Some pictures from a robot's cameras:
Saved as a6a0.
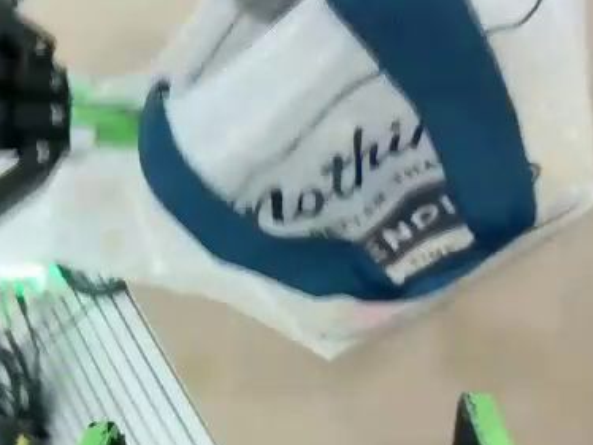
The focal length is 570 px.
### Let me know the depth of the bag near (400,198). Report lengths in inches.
9.4 inches.

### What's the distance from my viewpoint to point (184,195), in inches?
8.1 inches.

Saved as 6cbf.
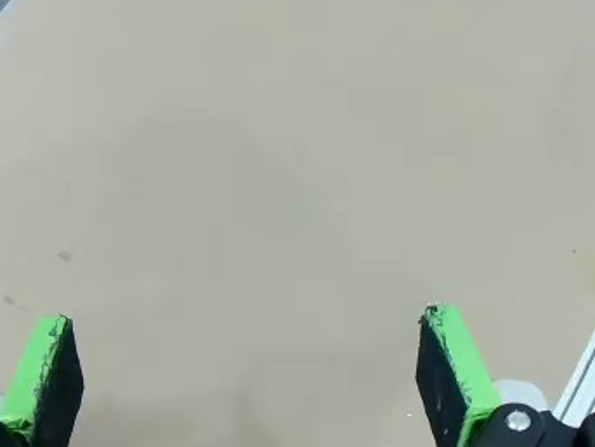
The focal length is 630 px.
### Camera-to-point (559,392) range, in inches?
19.0 inches.

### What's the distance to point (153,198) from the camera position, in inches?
19.3 inches.

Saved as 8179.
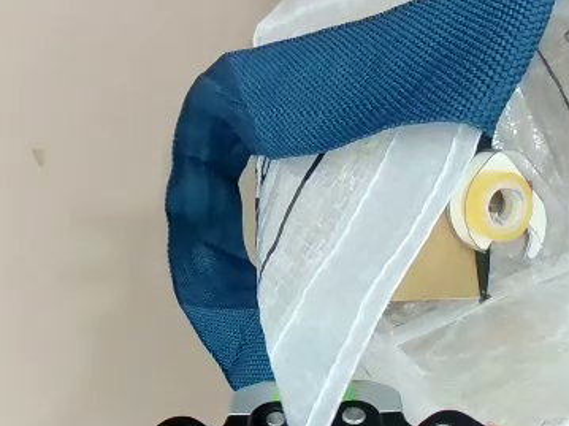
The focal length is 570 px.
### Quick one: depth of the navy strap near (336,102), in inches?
4.7 inches.

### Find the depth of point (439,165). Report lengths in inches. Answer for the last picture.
4.3 inches.

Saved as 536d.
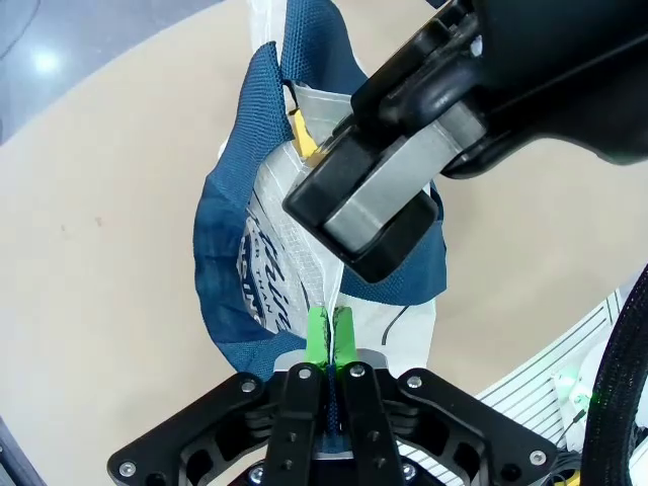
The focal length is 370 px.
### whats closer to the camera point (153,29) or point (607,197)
Point (607,197).

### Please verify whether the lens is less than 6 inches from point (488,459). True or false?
True.

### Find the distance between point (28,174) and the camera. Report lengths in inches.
15.1 inches.

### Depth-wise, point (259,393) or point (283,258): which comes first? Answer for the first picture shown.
Point (283,258).

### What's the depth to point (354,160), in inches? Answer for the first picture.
8.5 inches.

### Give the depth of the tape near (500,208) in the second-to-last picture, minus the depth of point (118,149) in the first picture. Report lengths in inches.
5.2 inches.

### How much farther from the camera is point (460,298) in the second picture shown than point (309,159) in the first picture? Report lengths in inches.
11.2 inches.

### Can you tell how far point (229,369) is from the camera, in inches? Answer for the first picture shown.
19.2 inches.

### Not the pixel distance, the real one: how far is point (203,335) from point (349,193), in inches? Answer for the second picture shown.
6.3 inches.

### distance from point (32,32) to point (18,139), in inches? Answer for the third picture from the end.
4.0 inches.

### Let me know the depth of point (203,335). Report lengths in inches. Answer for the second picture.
18.7 inches.

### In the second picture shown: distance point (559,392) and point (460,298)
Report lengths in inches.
4.7 inches.

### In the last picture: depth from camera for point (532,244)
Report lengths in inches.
16.3 inches.

